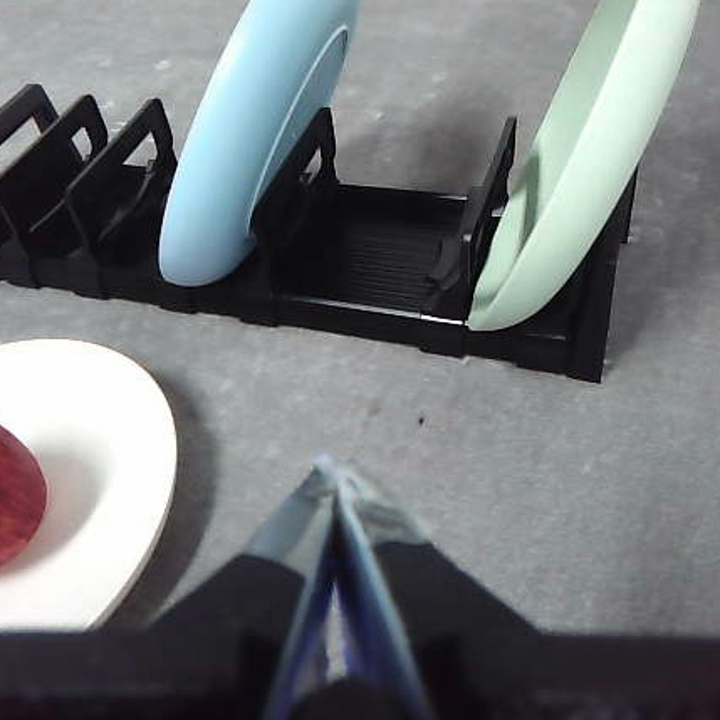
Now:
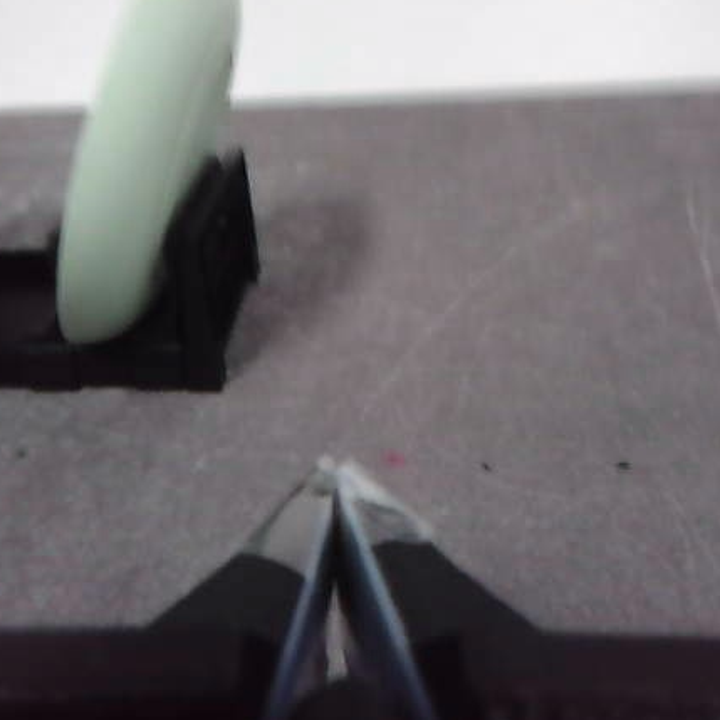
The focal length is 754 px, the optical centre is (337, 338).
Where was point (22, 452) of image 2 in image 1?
[423, 419]
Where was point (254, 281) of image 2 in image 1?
[625, 244]
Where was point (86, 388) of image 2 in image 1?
[469, 357]
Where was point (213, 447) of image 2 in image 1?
[599, 449]
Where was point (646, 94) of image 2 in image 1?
out of view
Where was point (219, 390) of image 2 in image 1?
[597, 381]
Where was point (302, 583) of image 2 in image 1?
on the gripper
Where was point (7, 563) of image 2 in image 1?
[428, 535]
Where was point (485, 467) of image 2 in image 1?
out of view
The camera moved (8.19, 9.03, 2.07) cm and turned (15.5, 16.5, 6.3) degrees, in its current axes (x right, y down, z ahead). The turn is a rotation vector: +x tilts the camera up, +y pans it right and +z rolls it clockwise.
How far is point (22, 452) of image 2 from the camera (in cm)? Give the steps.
In image 1: (423, 419)
Lens distortion: small
With the camera's turn undone = (423, 419) rotated by (-15.5, -16.5, -6.3) degrees = (223, 641)
Parallax in x = 223 - 22 = 201 px
Pixels from centre = 223 - 337 = -114 px
Depth = (focal length * move right - pixels from centre * move ahead) / parallax = (754 * 8.19 - (-114) * 2.07) / 201 = (6175.26 - (-235.98)) / 201 = 6411.24 / 201 = 31.9 cm
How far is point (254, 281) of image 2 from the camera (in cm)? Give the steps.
In image 1: (625, 244)
Lens distortion: small
With the camera's turn undone = (625, 244) rotated by (-15.5, -16.5, -6.3) degrees = (394, 432)
Parallax in y = 432 - 281 = 151 px
Pixels from centre = 432 - 338 = 94 px
Depth = (focal length * move down - pixels from centre * move ahead) / parallax = (754 * 9.03 - 94 * 2.07) / 151 = (6808.62 - 194.58) / 151 = 6614.04 / 151 = 43.8 cm
